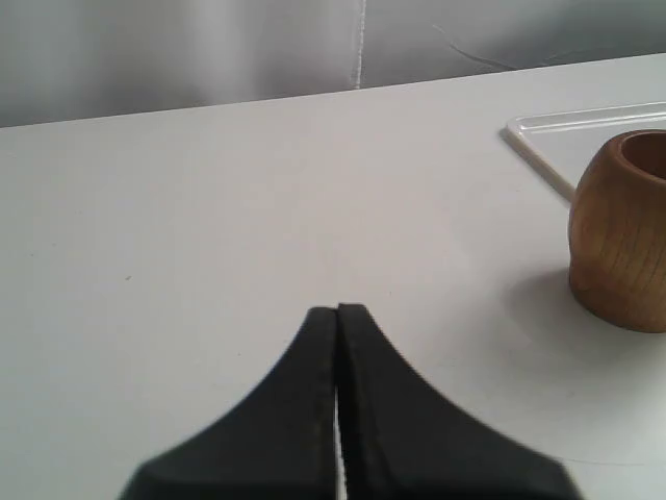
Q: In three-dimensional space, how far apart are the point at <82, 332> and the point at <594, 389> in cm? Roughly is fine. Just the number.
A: 35
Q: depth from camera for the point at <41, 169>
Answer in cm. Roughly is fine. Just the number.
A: 55
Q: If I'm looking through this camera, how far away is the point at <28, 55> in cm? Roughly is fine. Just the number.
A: 60
